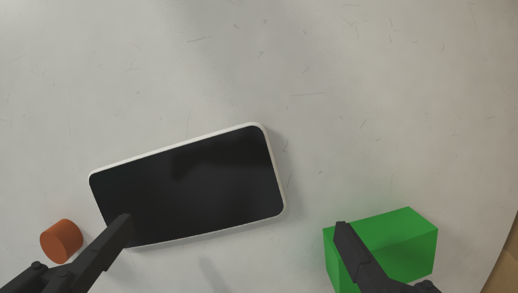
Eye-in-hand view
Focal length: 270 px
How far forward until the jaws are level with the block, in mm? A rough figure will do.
12

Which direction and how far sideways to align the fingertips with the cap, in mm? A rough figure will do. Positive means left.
145

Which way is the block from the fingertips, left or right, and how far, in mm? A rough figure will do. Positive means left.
-100

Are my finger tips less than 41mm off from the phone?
Nope.

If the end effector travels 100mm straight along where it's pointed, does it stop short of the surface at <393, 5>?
Nope.

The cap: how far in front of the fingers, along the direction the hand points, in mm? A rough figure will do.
27

